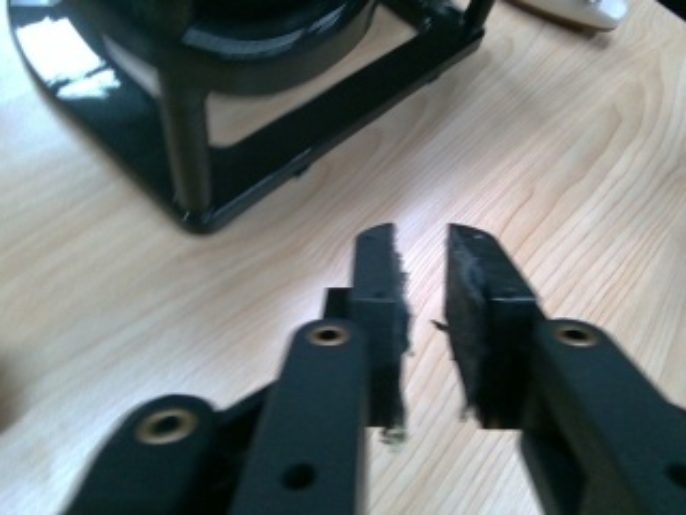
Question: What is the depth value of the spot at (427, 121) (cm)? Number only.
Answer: 29.8

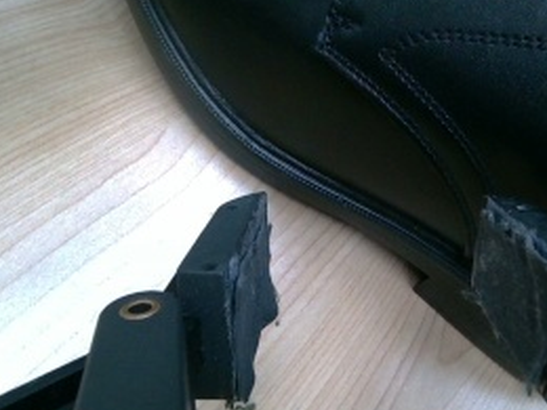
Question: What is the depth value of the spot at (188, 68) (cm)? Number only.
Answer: 16.6

